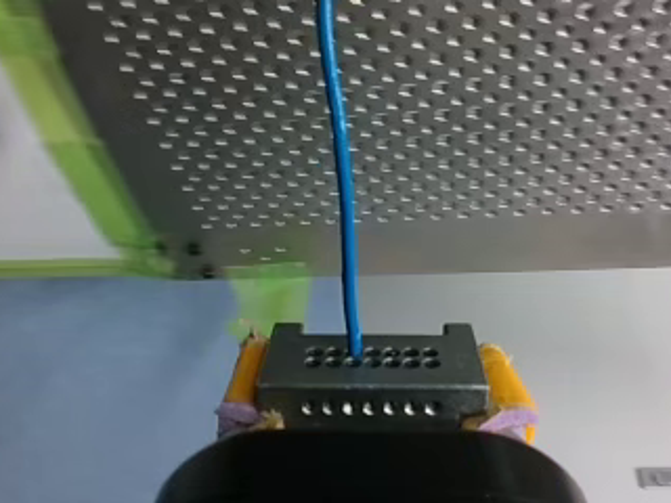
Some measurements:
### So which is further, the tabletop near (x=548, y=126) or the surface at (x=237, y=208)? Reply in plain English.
Farther: the surface at (x=237, y=208)

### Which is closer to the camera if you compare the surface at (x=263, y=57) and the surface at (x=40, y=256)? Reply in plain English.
The surface at (x=263, y=57) is nearer the lens.

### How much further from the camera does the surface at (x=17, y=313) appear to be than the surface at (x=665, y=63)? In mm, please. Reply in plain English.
Estimated 332 millimeters.

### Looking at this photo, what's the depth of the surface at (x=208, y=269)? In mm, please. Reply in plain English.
I'd say 545 millimeters.

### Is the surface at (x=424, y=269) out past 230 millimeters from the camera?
yes

